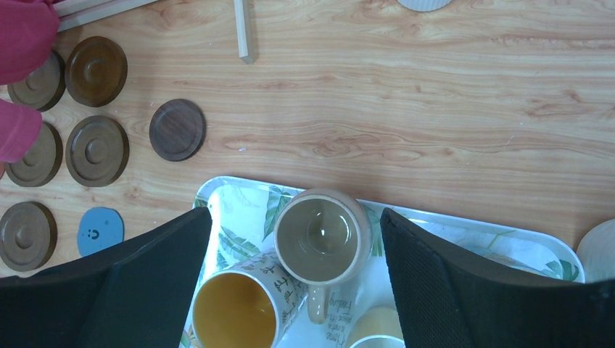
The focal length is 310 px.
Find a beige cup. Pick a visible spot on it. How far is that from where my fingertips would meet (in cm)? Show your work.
Where the fingertips would meet: at (292, 213), depth ~ 14.9 cm
Beige cup: at (323, 228), depth ~ 37.1 cm
Forward = object depth - fingertip depth = 37.1 - 14.9 = 22.2 cm
Right of the fingertips ~ 2.9 cm
Down from the fingertips ~ 4.7 cm
Total distance = sqrt(forward**2 + right**2 + down**2) = sqrt(22.2**2 + 2.9**2 + 4.7**2) = 22.9 cm
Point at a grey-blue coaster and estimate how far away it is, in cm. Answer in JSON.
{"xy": [101, 225], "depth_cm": 46.9}
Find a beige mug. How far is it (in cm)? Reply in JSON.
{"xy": [250, 297], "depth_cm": 33.2}
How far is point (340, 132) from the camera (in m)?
0.395
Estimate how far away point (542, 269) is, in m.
0.330
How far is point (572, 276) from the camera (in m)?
0.317
